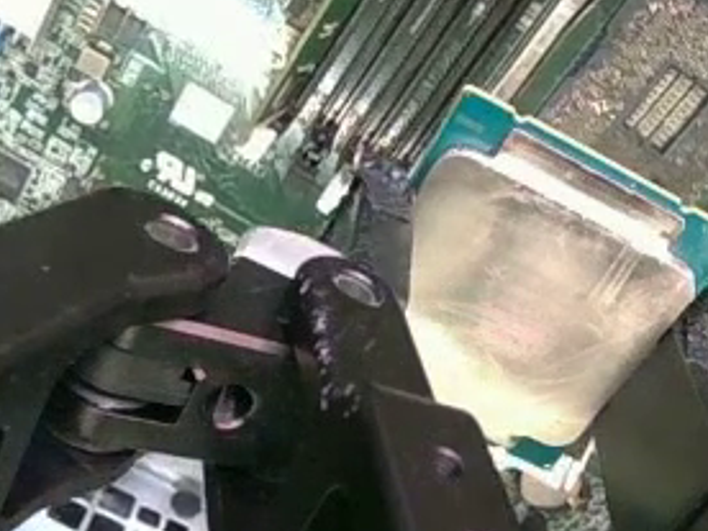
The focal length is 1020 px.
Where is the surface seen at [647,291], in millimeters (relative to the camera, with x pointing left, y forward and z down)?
(-42, 142, 4)

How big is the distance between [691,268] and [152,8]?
0.16 metres

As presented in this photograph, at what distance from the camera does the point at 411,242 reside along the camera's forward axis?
0.13 m

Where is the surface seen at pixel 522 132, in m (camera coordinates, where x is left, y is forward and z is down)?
(-0.022, 0.136, -0.018)

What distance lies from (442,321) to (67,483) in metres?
0.07

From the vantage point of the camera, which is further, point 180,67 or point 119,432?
point 180,67

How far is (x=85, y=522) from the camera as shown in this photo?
326mm

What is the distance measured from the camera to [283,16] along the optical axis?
9.93 inches

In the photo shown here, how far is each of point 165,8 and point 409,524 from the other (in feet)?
0.66

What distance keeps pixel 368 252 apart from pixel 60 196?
175 mm

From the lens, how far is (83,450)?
0.10 m

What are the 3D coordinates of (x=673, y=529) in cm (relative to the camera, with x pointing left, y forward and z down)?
(-4.0, 12.2, 3.3)

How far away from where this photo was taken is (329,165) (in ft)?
0.86

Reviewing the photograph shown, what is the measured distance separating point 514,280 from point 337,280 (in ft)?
0.13

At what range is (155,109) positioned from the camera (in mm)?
268

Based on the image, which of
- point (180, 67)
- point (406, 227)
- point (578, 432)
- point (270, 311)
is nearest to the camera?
point (270, 311)

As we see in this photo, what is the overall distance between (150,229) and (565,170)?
5.9cm

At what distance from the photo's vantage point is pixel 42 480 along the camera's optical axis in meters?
0.10

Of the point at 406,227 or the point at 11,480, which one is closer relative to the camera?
the point at 11,480

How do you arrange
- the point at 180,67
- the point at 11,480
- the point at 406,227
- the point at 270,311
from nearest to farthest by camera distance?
the point at 11,480 → the point at 270,311 → the point at 406,227 → the point at 180,67

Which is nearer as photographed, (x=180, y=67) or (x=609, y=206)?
(x=609, y=206)

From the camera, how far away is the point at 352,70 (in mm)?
253

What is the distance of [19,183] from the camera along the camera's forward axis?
11.12 inches
